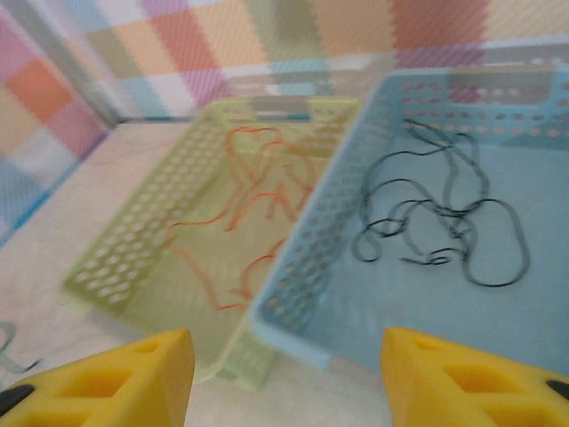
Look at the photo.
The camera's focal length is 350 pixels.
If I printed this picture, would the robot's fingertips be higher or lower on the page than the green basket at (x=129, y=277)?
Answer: lower
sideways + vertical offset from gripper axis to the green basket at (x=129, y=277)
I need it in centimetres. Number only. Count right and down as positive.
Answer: (-17.0, 16.1)
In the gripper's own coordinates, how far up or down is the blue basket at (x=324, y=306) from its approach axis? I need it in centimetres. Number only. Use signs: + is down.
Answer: 13.6
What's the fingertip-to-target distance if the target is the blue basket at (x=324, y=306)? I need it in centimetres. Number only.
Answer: 22.4
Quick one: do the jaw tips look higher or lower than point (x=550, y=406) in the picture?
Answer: higher
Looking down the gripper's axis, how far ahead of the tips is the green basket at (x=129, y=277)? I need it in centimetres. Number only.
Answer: 24.7
